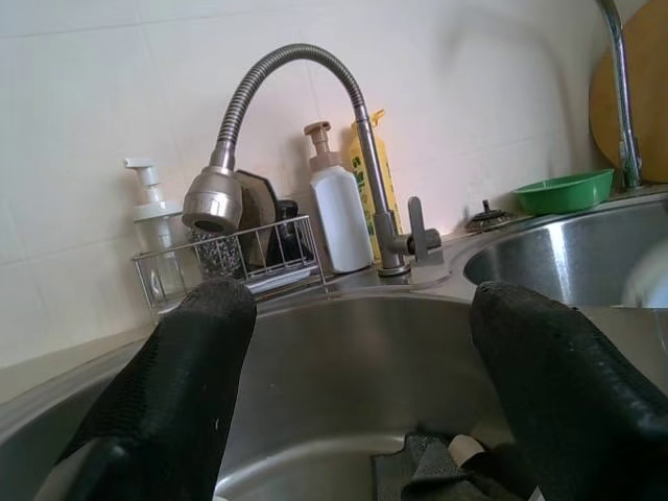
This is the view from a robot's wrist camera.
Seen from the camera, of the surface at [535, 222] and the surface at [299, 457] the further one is the surface at [535, 222].
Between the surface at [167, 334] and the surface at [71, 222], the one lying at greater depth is the surface at [71, 222].
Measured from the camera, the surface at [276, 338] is 44.9 cm away.
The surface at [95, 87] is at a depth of 48.0 cm.
